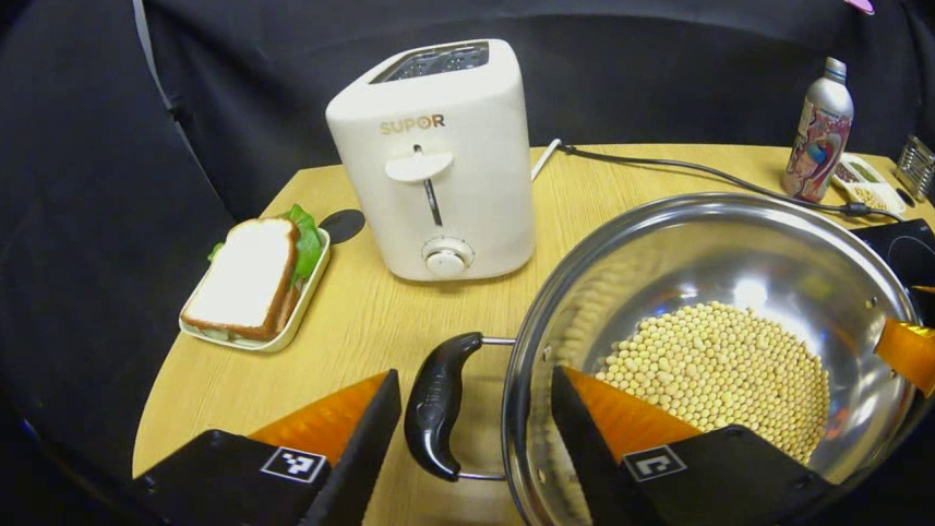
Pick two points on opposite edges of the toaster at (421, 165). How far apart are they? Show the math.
Actual size: about 11.1 cm
Edges: (349, 175), (528, 152)
Size in pixels = sqrt((528 - 349)^2 + (175 - 152)^2) = 180 px
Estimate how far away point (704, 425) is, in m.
0.13
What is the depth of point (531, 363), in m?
0.13
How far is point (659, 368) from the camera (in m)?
0.16
